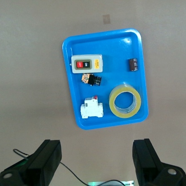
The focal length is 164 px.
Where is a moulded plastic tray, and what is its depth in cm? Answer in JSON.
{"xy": [69, 67], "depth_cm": 54.9}
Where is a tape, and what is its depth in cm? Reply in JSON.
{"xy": [125, 101], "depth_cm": 61.6}
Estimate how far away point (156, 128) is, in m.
0.643
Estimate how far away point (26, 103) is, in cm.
60.2
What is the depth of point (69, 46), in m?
0.552
